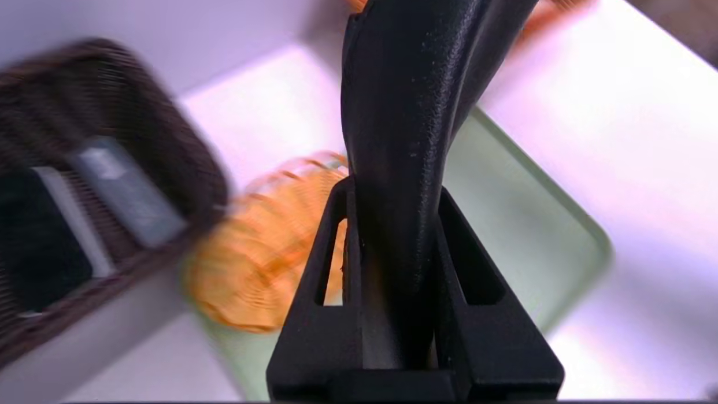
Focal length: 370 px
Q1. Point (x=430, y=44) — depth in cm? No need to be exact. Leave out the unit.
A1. 7

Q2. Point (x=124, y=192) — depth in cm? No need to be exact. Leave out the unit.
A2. 33

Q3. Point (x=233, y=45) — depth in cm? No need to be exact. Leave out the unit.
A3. 39

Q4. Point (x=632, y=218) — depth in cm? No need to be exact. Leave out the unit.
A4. 42

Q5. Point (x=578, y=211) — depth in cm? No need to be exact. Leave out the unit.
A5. 42

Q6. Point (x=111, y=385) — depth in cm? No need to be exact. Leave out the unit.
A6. 29

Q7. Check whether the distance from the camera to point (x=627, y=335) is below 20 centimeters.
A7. nope

